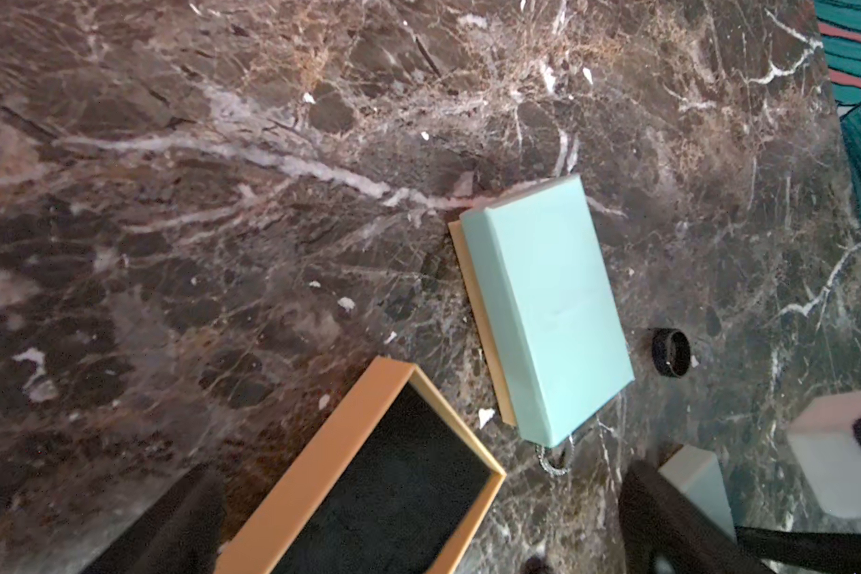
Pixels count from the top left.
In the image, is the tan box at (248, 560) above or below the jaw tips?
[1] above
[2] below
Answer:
2
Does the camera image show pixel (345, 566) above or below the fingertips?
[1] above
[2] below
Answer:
2
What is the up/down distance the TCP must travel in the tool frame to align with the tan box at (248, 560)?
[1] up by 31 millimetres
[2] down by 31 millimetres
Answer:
2
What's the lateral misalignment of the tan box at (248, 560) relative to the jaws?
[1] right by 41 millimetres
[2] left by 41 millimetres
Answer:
2
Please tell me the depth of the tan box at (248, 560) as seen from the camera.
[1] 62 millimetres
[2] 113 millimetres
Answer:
2
